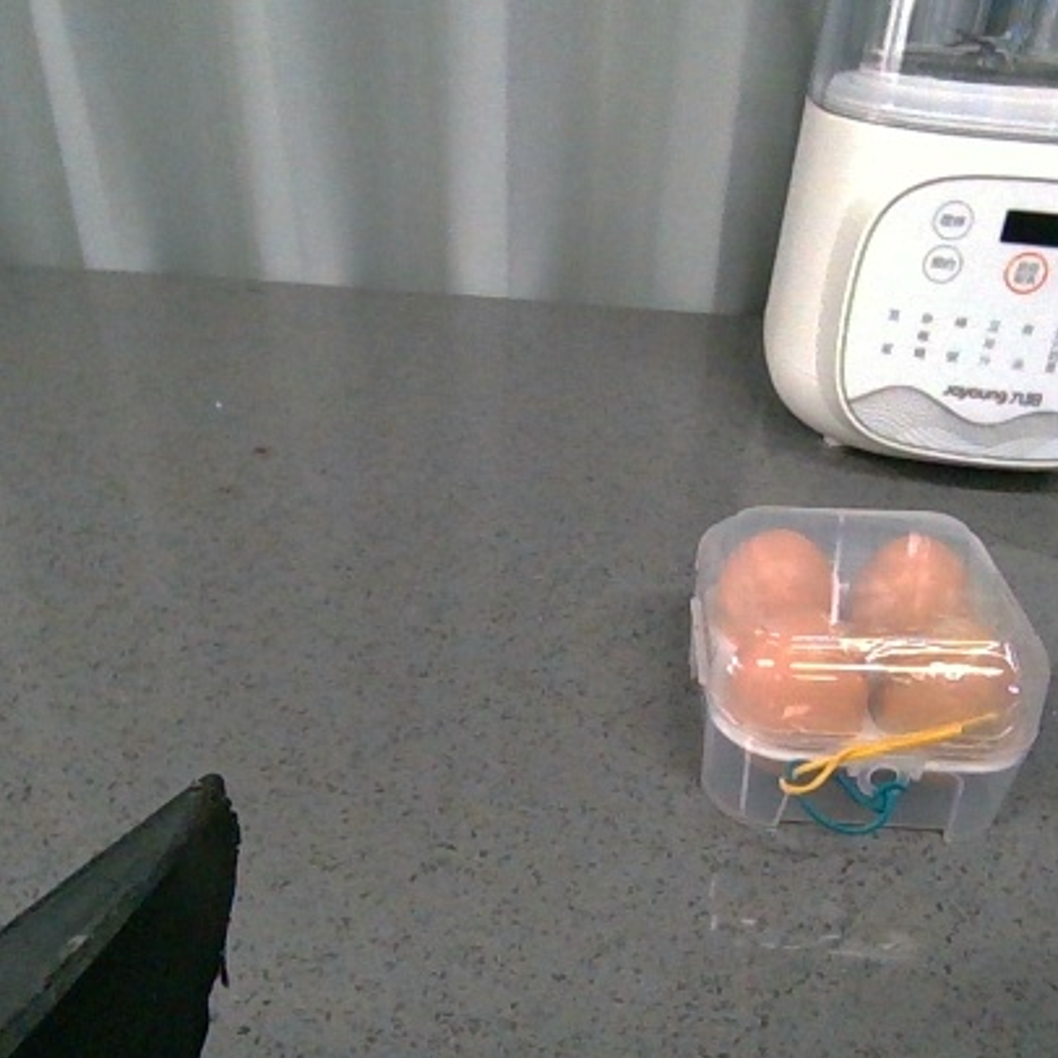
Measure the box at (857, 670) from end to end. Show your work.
Actual span ≈ 10.2 cm
Opposite edges: (693, 663), (1047, 680)
Apparent span = √((1047 − 693)² + (680 − 663)²) = 354 px
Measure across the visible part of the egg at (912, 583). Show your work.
Actual span ≈ 3.7 cm
Opposite edges: (853, 583), (968, 583)
Apparent span = 968 − 853 = 115 px
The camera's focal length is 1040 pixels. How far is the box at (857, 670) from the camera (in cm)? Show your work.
Distance from the camera = focal length × actual span / apparent span = 1040 × 10.2 / 354 = 30.0 cm
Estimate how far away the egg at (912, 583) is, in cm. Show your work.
Distance from the camera = focal length × actual span / apparent span = 1040 × 3.7 / 115 = 33.5 cm
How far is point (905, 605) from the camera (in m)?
0.34
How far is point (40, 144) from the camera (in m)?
0.73
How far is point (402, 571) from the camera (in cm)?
43.4
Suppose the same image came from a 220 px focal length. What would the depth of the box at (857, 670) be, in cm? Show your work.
Distance from the camera = focal length × actual span / apparent span = 220 × 10.2 / 354 = 6.3 cm
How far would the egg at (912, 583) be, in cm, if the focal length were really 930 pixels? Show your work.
Distance from the camera = focal length × actual span / apparent span = 930 × 3.7 / 115 = 29.9 cm
